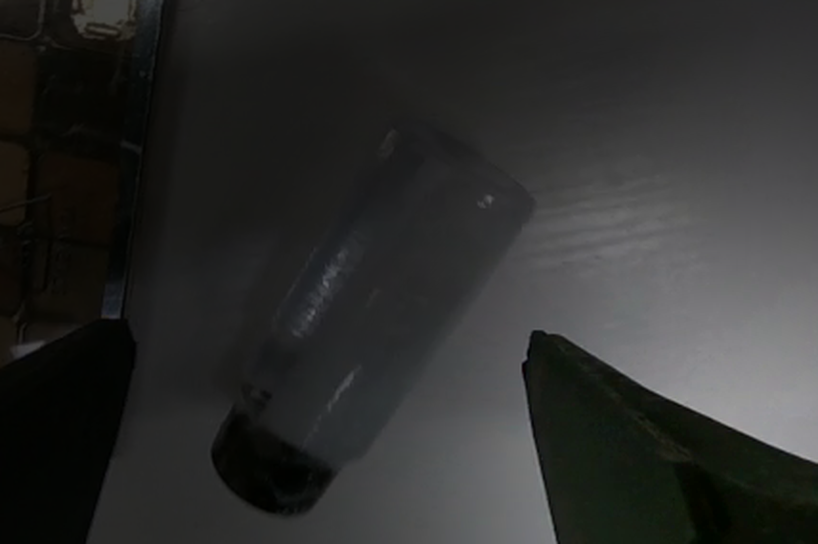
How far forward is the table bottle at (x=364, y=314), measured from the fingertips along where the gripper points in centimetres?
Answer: 0.6cm
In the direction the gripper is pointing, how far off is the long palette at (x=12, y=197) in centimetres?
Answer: 3.0cm
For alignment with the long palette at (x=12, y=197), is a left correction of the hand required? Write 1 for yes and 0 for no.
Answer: 1
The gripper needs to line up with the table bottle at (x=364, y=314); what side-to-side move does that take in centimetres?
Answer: 0.8cm to the right
